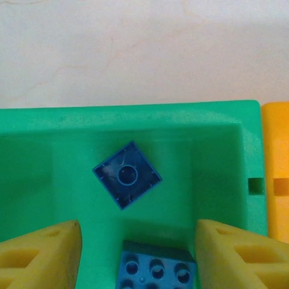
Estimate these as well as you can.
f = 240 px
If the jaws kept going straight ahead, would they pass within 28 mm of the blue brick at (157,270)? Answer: nope
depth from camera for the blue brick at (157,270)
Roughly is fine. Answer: 147 mm
